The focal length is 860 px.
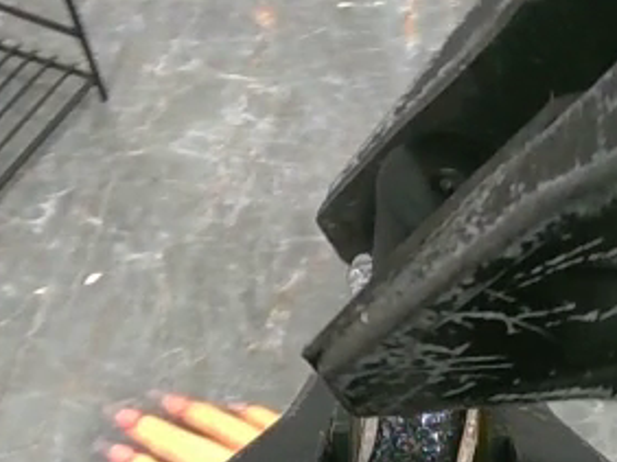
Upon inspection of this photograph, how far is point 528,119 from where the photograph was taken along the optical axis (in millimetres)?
89

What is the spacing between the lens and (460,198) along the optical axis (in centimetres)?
8.5

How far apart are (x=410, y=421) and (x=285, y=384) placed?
1.103 ft

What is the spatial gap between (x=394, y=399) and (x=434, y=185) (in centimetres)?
2.5

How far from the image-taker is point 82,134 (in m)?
0.553

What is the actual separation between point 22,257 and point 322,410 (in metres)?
0.420

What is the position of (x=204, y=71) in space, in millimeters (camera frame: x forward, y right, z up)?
(582, -66, 105)

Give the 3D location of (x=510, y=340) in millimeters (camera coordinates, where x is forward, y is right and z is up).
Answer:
(85, 20, -11)

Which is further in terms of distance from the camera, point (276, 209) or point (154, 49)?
point (154, 49)

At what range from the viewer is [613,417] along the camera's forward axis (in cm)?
42.1

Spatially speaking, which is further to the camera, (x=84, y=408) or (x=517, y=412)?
(x=84, y=408)

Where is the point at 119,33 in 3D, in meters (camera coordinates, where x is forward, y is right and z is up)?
(0.607, -0.125, 0.133)

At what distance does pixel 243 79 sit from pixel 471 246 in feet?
1.684

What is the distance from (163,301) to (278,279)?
0.063m

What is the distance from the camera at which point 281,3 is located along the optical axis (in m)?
0.621

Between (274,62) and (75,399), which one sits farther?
(274,62)

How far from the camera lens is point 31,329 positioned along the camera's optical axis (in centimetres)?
47.1

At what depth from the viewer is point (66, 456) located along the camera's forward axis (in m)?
0.428

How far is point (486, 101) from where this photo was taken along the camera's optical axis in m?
0.088

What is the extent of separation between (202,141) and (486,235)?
481 mm

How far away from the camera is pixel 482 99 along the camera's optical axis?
8.8 centimetres

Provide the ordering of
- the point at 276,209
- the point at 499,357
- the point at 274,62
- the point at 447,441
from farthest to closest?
the point at 274,62 > the point at 276,209 > the point at 447,441 > the point at 499,357

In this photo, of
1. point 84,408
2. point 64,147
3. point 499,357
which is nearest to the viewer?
point 499,357
